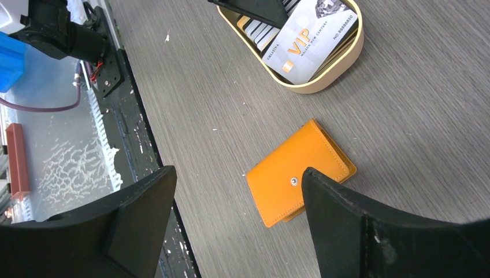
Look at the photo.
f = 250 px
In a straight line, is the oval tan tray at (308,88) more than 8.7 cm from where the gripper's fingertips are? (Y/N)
Y
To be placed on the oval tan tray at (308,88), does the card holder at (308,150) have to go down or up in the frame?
up
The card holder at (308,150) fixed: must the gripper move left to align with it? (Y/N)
N
